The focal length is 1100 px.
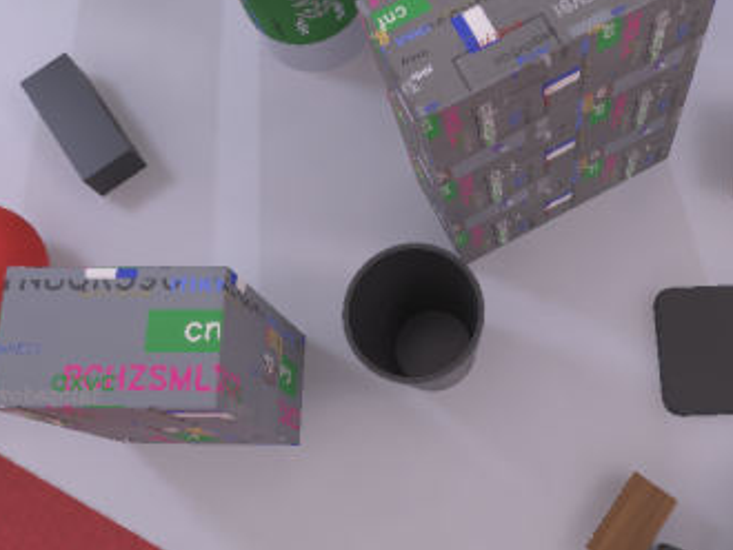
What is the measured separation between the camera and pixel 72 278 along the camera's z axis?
0.499m

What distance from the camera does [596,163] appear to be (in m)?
0.581

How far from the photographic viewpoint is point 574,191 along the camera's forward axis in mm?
611

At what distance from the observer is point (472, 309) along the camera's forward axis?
0.573m

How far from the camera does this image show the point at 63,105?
26.61 inches

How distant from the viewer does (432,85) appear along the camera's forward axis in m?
0.424

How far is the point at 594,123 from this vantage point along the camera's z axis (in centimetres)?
52.0

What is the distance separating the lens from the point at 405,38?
1.412 ft
